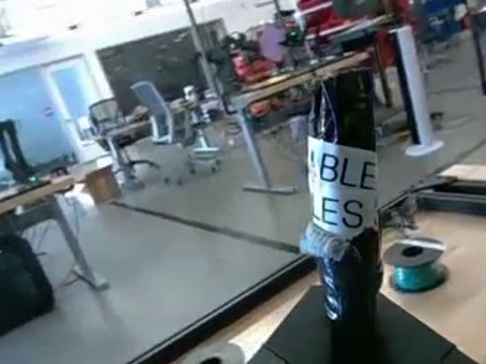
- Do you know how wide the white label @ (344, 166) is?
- approximately 1.1 cm
